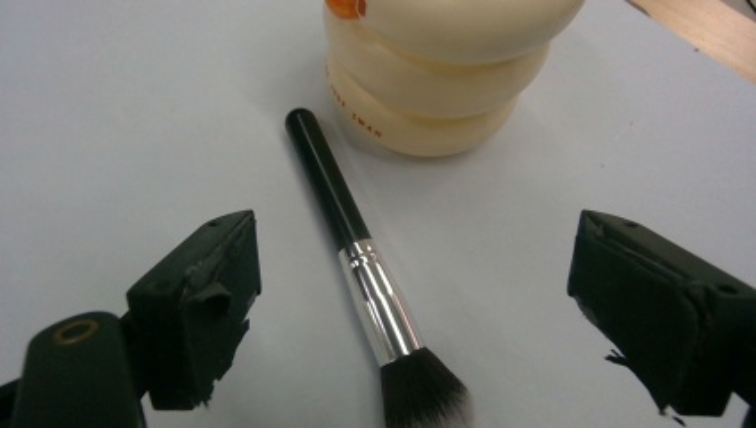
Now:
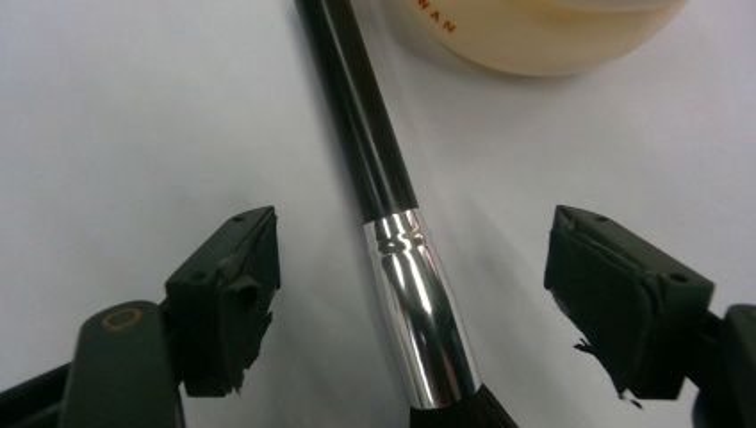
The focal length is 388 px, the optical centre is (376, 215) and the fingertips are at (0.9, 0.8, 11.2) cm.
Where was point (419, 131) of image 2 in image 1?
[369, 194]
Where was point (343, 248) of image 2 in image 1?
[325, 277]
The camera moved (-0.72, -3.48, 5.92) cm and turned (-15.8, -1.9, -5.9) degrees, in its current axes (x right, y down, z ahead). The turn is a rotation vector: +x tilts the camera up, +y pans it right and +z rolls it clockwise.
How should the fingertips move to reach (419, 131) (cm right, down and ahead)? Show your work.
Match in image 1: (369, 194)
Lens distortion: small
Corrected for the turn = (369, 194) rotated by (15.8, 1.9, 5.9) degrees = (390, 82)
Parallax in y = 82 - 131 = -49 px
Pixels from centre = 82 - 215 = -133 px
Depth = (focal length * move down - pixels from centre * move ahead) / parallax = (388 * (-3.48) - (-133) * 5.92) / (-49) = (-1350.24 - (-787.36)) / (-49) = -562.88 / (-49) = 11.5 cm
Right of the camera = (x - centre x) * depth / focal length = (419 - 376) * 11.5 / 388 = 1.3 cm
Down from the camera = (y - centre y) * depth / focal length = (131 - 215) * 11.5 / 388 = -2.5 cm
Offset = (right, down, depth) - fingertips = (1.3, -2.5, 11.5) - (0.9, 0.8, 11.2) = (0.4, -3.3, 0.3) cm
Between the fingers? no
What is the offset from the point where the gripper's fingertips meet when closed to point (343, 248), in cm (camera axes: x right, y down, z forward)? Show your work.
Match in image 1: (325, 277)
Lens distortion: small
Corrected for the turn = (325, 277) rotated by (15.8, 1.9, 5.9) degrees = (338, 165)
Parallax in y = 165 - 248 = -83 px
Pixels from centre = 165 - 215 = -50 px
Depth = (focal length * move down - pixels from centre * move ahead) / parallax = (388 * (-3.48) - (-50) * 5.92) / (-83) = (-1350.24 - (-296)) / (-83) = -1054.24 / (-83) = 12.7 cm
Right of the camera = (x - centre x) * depth / focal length = (343 - 376) * 12.7 / 388 = -1.1 cm
Down from the camera = (y - centre y) * depth / focal length = (248 - 215) * 12.7 / 388 = 1.1 cm
Offset = (right, down, depth) - fingertips = (-1.1, 1.1, 12.7) - (0.9, 0.8, 11.2) = (-2.0, 0.3, 1.5) cm
Between the fingers? maybe
